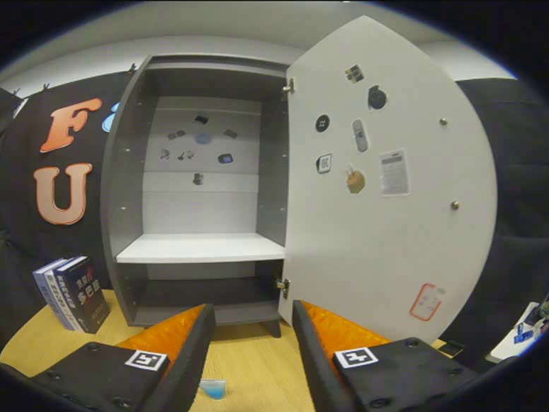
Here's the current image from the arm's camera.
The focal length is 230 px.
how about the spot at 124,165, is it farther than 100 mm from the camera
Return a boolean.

True

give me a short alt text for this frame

Gripper facing an open grey-and-white cabinet

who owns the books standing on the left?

can't tell from the photo

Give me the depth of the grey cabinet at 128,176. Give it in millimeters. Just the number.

250

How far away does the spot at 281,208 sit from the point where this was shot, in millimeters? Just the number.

318

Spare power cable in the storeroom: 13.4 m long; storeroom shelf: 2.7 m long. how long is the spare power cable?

13.4 m

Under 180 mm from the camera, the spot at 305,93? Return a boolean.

False

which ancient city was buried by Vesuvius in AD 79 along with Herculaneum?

Pompeii

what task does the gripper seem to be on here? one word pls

Opening

